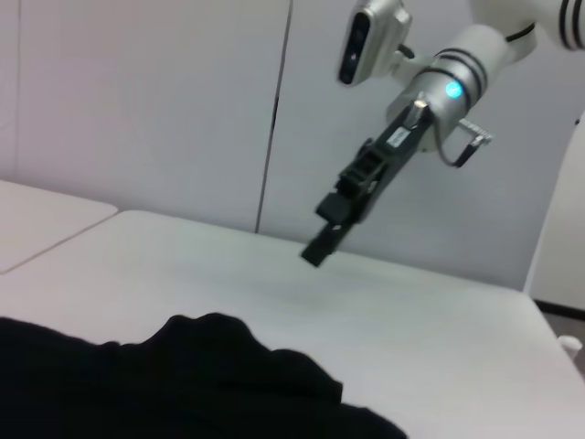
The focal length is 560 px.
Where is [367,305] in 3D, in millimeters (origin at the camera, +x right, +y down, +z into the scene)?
(95, 96, 649)

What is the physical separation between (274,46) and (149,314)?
0.417 metres

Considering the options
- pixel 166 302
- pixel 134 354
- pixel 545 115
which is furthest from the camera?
pixel 545 115

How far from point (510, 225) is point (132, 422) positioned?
23.45 inches

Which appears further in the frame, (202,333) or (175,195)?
(175,195)

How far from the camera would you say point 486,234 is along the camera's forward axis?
0.792 meters

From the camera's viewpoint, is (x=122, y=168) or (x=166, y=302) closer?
(x=166, y=302)

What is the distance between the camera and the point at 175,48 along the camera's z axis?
31.02 inches

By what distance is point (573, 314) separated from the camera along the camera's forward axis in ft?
7.334

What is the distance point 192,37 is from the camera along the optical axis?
781 mm

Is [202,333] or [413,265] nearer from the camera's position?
[202,333]

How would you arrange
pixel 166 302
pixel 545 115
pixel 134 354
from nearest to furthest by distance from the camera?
pixel 134 354, pixel 166 302, pixel 545 115

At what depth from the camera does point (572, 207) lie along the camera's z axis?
2.127 m

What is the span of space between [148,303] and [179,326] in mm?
79

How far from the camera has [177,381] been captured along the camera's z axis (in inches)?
16.70

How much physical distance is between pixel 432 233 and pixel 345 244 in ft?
0.411

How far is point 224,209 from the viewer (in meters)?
0.843

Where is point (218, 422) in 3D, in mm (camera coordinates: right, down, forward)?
(-47, 138, 387)

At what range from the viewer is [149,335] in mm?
506

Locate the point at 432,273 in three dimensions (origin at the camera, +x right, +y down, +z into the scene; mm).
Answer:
(207, 72, 789)

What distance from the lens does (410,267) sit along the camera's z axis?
0.800m

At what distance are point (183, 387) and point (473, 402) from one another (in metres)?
0.250

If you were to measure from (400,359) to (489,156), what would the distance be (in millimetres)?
357
